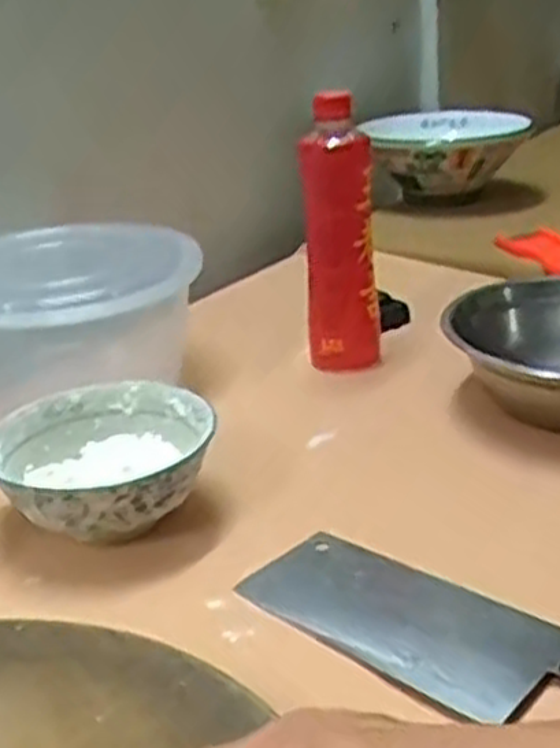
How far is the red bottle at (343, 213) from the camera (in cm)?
82.5
